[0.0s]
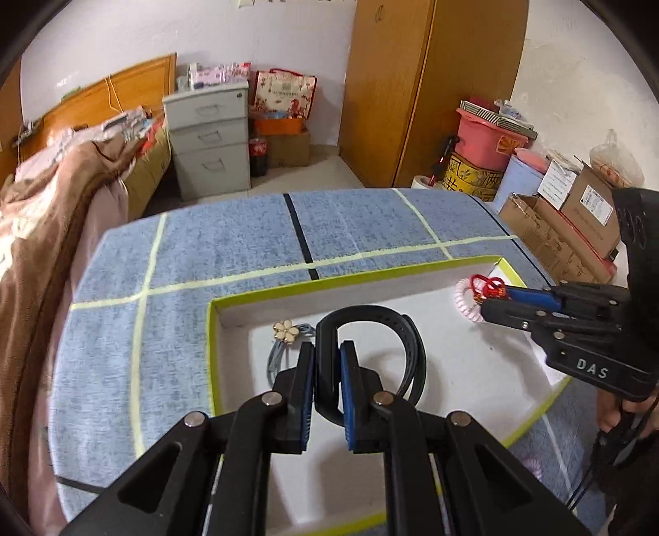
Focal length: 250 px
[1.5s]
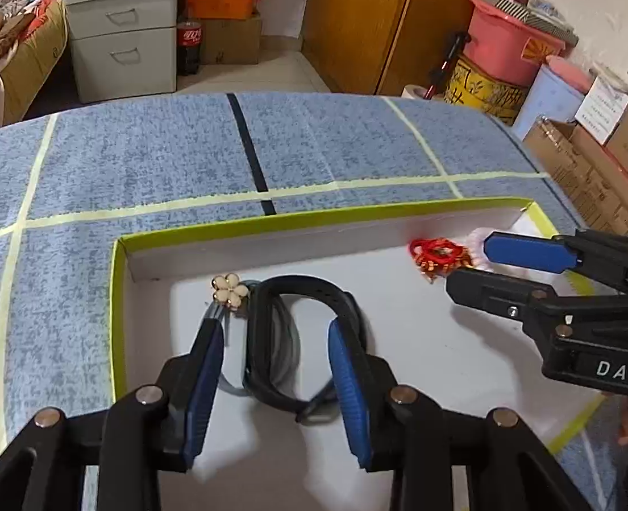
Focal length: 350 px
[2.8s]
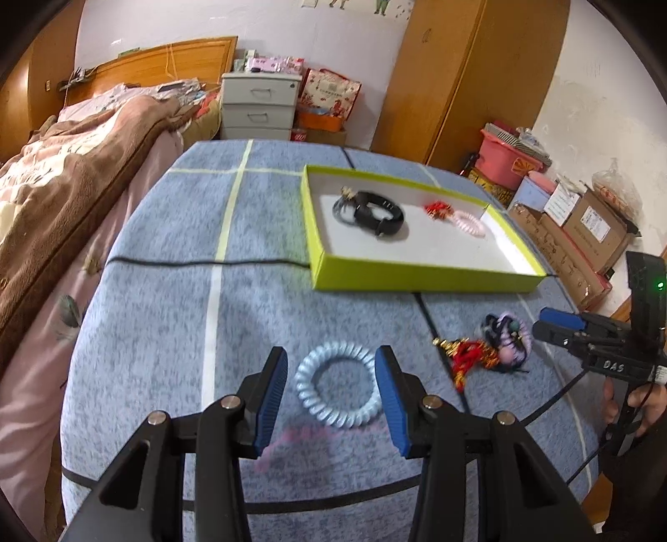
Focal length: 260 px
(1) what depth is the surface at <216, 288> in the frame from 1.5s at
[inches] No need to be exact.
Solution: About 6 inches.
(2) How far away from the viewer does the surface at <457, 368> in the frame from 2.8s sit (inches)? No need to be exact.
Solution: About 6 inches.
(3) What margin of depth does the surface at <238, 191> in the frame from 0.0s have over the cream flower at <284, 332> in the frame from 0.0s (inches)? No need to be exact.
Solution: About 41 inches.
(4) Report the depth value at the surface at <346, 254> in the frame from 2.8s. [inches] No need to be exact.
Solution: About 8 inches.
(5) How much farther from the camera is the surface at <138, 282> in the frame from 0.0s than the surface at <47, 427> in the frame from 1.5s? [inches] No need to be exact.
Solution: 5 inches.
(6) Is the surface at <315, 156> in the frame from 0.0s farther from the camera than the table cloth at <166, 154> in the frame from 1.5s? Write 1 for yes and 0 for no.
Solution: 1
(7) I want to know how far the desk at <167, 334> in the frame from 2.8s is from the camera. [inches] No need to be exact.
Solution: About 5 inches.
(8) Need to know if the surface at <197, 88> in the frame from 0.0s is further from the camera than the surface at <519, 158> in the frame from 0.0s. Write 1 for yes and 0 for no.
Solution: 1
